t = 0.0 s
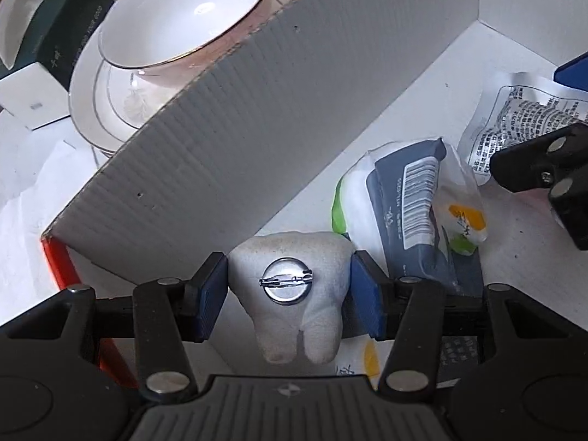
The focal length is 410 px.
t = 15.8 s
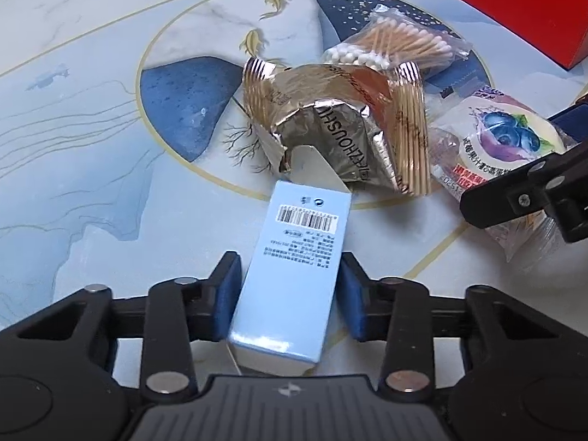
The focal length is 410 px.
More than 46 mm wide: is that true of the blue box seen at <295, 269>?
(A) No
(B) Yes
(A) No
